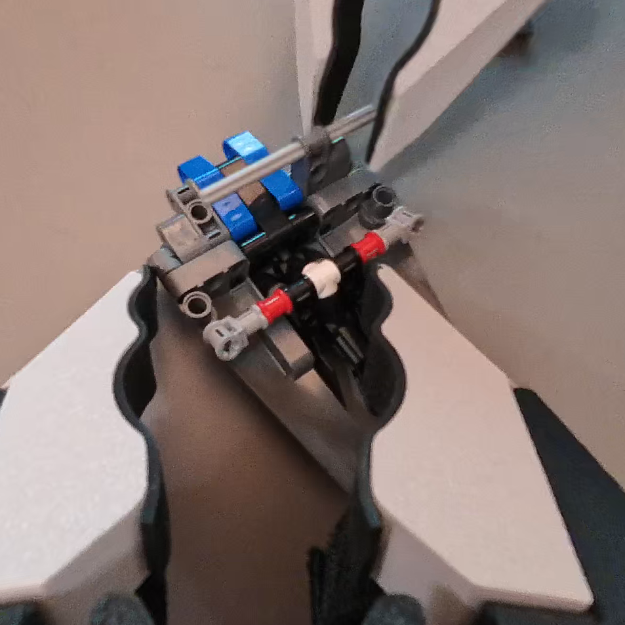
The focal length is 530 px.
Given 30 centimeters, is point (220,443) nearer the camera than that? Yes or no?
Yes.

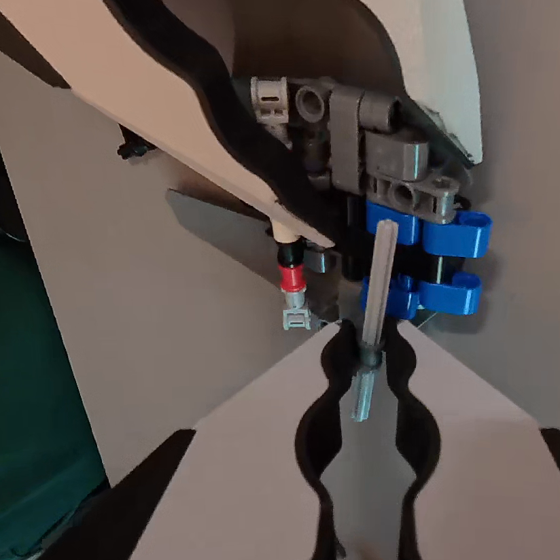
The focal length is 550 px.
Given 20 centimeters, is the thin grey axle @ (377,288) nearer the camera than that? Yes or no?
Yes.

